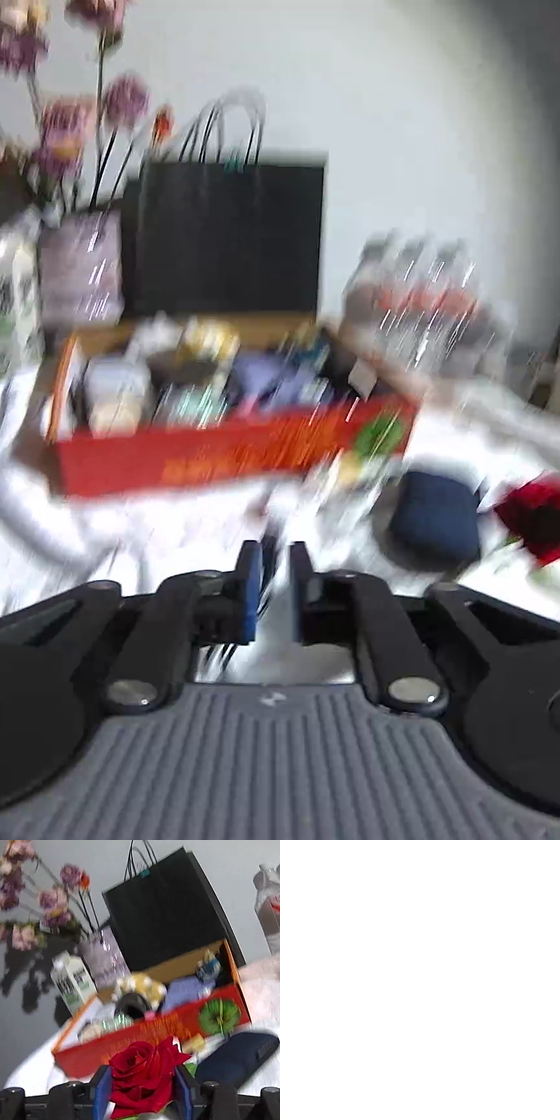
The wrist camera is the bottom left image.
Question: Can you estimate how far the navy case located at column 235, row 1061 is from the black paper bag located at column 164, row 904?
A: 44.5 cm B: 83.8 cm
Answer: A

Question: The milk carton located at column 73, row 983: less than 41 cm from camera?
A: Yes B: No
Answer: B

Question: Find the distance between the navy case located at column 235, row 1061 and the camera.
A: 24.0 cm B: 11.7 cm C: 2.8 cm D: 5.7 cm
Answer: A

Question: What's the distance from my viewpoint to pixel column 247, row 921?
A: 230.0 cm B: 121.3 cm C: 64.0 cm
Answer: C

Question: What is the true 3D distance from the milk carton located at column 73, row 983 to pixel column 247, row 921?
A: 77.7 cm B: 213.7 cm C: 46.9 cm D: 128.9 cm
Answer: C

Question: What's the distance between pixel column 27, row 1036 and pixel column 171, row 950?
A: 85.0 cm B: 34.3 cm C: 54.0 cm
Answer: A

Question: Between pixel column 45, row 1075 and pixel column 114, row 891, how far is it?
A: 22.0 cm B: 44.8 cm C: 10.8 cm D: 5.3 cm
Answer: B

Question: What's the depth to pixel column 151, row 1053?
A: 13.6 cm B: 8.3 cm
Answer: A

